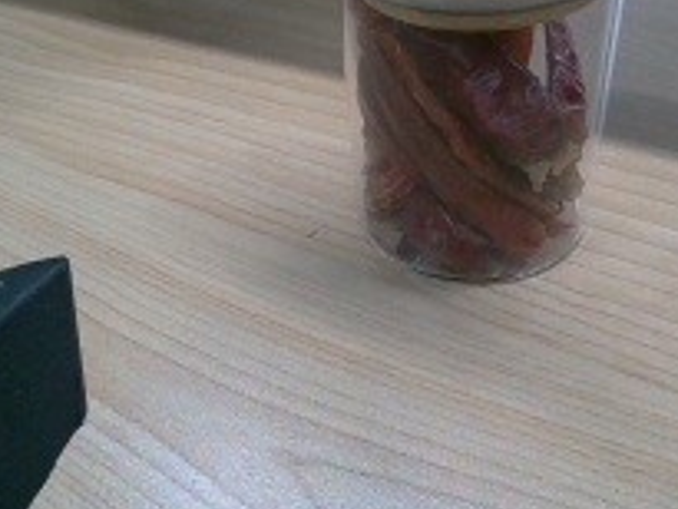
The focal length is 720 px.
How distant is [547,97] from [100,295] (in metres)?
0.125

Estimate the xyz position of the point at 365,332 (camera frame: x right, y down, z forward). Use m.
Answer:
(0.006, 0.019, 0.176)

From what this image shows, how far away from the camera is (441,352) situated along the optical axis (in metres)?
0.169

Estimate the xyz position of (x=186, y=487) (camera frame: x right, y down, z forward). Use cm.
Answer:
(-3.1, 4.7, 14.7)

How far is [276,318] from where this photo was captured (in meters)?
0.182

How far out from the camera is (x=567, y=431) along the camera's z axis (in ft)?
0.488

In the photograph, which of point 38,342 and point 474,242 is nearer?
point 38,342

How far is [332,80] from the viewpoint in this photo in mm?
280

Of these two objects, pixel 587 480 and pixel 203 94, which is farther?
pixel 203 94

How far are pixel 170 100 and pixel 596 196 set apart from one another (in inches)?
6.39

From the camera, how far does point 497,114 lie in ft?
0.520

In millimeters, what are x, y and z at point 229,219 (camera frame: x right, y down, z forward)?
(-33, -10, 216)

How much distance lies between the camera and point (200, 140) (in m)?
0.253

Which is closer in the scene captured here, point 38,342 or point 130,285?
point 38,342

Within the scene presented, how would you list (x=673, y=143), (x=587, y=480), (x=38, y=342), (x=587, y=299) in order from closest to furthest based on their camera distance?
(x=38, y=342) < (x=587, y=480) < (x=587, y=299) < (x=673, y=143)

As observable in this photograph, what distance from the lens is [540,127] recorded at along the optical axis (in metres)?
0.162

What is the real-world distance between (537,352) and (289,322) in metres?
0.060

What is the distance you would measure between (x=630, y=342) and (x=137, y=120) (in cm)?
18.9

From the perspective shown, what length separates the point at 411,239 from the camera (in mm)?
185

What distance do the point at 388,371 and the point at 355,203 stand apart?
67 millimetres

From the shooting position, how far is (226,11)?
342mm

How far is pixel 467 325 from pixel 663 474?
5.4 cm

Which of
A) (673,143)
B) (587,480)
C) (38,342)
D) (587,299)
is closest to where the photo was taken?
(38,342)
